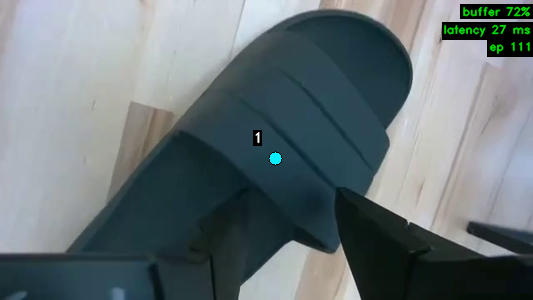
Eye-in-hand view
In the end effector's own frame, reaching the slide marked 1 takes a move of 0.3 inches left, 0.6 inches up and 0.2 inches forward.
